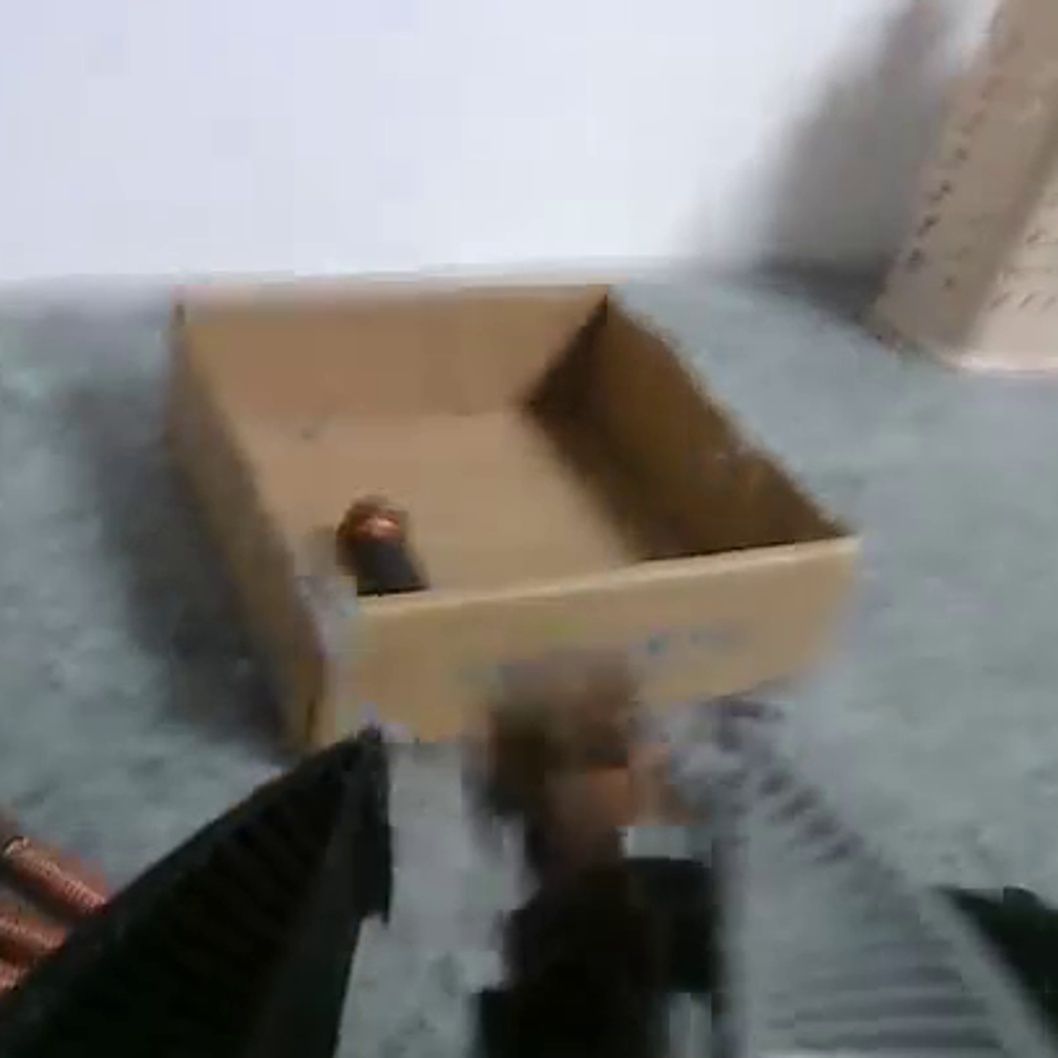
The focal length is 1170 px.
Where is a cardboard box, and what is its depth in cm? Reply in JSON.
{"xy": [493, 426], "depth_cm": 38.8}
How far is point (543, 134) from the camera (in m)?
0.527
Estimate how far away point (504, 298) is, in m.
0.388
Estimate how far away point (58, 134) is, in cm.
43.2
